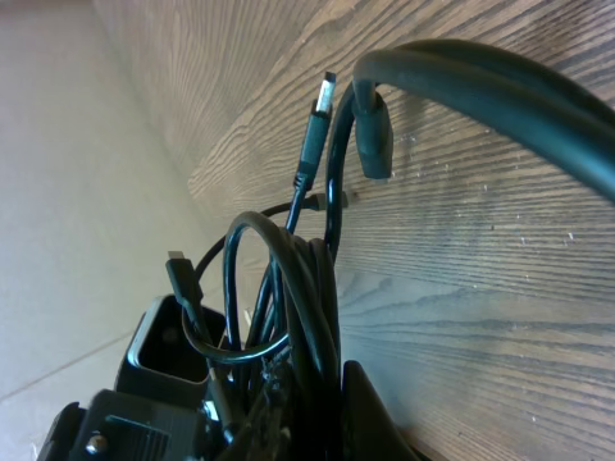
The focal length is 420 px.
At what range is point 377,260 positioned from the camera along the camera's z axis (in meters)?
0.289

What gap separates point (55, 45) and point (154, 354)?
0.806m

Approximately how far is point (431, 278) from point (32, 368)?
784mm

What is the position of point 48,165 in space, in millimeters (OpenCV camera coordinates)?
(-475, -119, 786)

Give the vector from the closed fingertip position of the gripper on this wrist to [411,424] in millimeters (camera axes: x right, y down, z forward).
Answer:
(91, 145, 285)

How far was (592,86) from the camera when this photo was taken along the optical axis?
0.391ft

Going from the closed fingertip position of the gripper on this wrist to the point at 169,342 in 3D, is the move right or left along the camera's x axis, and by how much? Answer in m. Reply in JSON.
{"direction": "left", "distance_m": 0.083}

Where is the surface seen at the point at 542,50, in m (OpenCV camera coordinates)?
(0.075, -0.058, 0.127)

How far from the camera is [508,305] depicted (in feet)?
0.639

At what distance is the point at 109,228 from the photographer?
81.4 cm

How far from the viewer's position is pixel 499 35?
0.137 metres

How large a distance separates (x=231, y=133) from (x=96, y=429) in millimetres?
320

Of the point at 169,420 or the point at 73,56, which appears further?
the point at 73,56

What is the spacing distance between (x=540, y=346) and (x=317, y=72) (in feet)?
0.624

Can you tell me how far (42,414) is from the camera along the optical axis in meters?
0.758

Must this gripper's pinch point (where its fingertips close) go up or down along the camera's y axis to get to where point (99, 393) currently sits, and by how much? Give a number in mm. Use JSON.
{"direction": "down", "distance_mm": 38}

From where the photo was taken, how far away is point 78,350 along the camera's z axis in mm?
781

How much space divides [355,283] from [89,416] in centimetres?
21.0

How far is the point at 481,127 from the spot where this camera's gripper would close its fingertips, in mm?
119

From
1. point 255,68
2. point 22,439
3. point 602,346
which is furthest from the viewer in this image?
point 22,439

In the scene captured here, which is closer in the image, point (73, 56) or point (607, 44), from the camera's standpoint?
point (607, 44)

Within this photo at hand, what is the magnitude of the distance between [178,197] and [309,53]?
677mm

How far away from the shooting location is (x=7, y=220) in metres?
0.755

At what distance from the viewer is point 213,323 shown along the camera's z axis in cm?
24.8

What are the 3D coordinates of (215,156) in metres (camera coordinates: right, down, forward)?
(-0.117, -0.095, 0.542)

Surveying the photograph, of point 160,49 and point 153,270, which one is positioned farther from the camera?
point 153,270

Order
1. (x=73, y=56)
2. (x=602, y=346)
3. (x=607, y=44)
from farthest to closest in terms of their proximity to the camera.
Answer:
1. (x=73, y=56)
2. (x=602, y=346)
3. (x=607, y=44)
